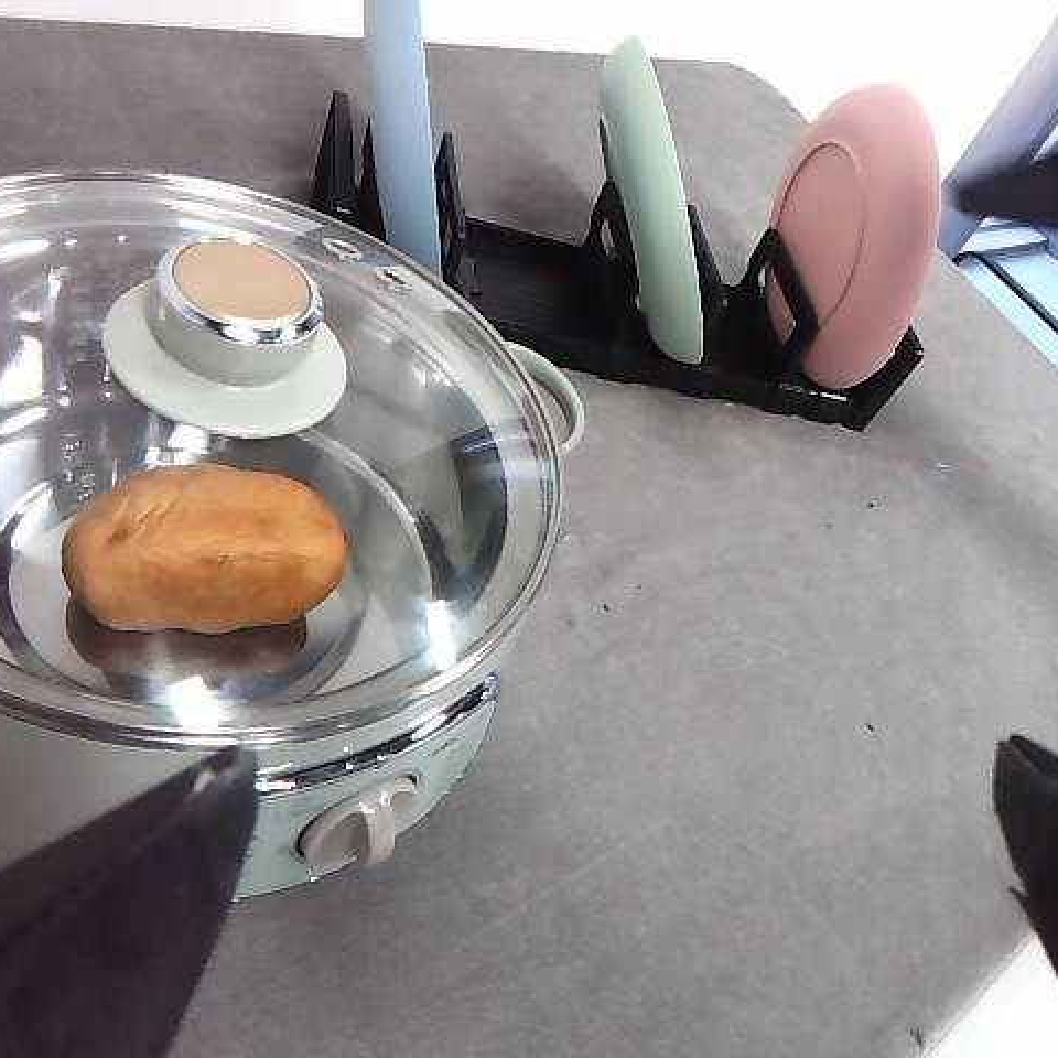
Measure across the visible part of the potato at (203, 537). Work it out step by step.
Physical span ≈ 6.0 cm
Endpoints: (203, 466), (203, 631)
Apparent span = 631 - 466 = 165 px
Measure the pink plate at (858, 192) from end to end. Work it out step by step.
Physical span ≈ 18.4 cm
Endpoints: (849, 93), (866, 377)
Apparent span = √((866 - 849)² + (377 - 93)²) = 285 px
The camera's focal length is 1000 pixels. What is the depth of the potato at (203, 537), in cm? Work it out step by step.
Distance from the camera = focal length · physical span / apparent span = 1000 · 6.0 / 165 = 36.4 cm
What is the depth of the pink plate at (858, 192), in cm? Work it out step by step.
Distance from the camera = focal length · physical span / apparent span = 1000 · 18.4 / 285 = 64.6 cm
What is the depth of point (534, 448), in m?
0.395
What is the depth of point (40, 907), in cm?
8.7
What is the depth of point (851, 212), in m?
0.643
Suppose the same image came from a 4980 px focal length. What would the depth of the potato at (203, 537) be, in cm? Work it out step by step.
Distance from the camera = focal length · physical span / apparent span = 4980 · 6.0 / 165 = 181.1 cm
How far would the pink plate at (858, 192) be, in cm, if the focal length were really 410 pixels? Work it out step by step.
Distance from the camera = focal length · physical span / apparent span = 410 · 18.4 / 285 = 26.5 cm
